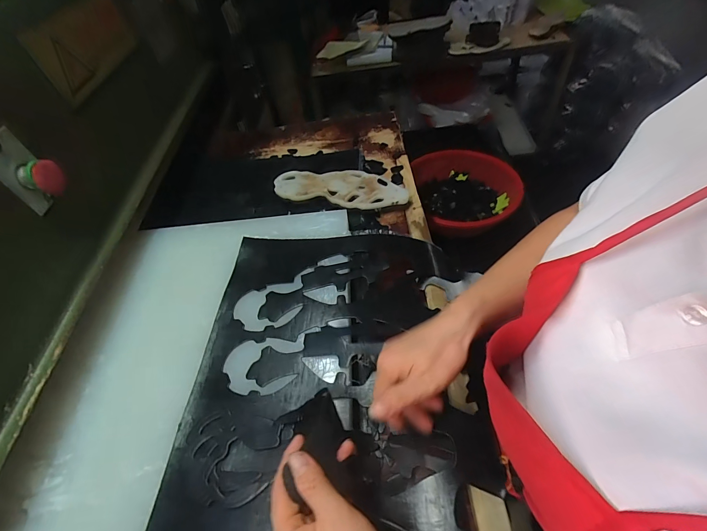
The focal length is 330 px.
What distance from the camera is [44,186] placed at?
398 mm

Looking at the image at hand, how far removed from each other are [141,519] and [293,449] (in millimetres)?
207

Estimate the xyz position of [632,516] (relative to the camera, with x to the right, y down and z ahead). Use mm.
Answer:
(130, 117, 156)

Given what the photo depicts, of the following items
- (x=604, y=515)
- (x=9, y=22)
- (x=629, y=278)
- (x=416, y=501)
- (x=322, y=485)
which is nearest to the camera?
(x=604, y=515)

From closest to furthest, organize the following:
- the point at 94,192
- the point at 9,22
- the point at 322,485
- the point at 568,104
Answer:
the point at 322,485 < the point at 9,22 < the point at 94,192 < the point at 568,104

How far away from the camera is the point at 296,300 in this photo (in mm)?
495

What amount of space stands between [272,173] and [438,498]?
683mm

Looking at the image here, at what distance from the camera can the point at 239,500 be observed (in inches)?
13.52

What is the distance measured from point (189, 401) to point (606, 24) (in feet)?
6.651

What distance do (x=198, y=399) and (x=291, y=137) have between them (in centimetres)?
67.4

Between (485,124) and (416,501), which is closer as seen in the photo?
(416,501)

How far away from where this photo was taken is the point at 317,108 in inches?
67.35

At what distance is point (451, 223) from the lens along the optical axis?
3.427 ft

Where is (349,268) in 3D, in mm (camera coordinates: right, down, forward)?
(-6, 5, 524)

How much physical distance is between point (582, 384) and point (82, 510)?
48.9 cm

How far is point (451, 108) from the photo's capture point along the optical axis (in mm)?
1725

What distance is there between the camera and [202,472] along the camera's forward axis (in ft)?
1.182

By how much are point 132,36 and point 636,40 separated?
192.4 centimetres

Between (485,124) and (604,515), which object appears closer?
(604,515)

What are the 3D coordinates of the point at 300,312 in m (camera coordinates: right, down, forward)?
(-0.077, 0.067, 0.484)

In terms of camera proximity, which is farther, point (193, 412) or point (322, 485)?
point (193, 412)

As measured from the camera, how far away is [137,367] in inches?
17.72

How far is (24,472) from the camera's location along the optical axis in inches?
15.04
